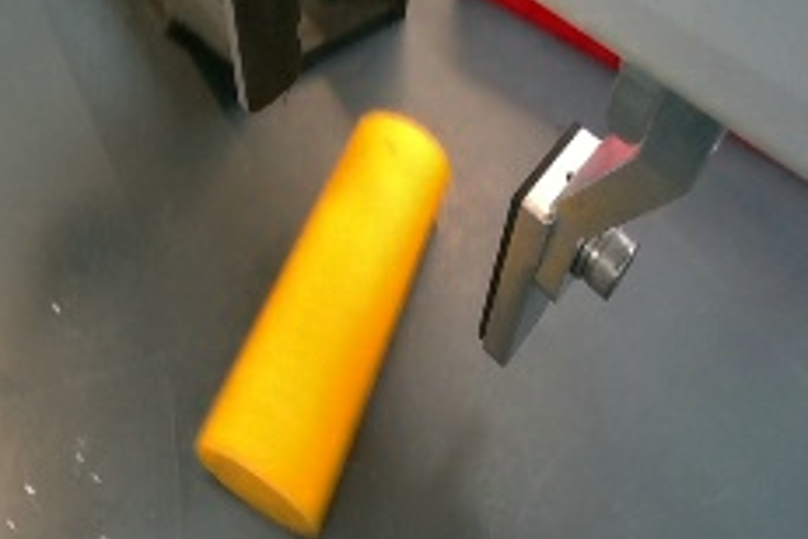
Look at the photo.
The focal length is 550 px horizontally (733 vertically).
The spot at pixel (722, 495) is 0 inches above the work surface.
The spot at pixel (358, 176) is 1 inch above the work surface.
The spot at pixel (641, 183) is 3 inches above the work surface.
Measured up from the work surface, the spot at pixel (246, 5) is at 2 inches.
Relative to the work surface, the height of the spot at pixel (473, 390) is 0 inches.
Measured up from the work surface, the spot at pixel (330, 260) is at 1 inch.
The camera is 6 inches above the work surface.
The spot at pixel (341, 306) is 1 inch above the work surface.
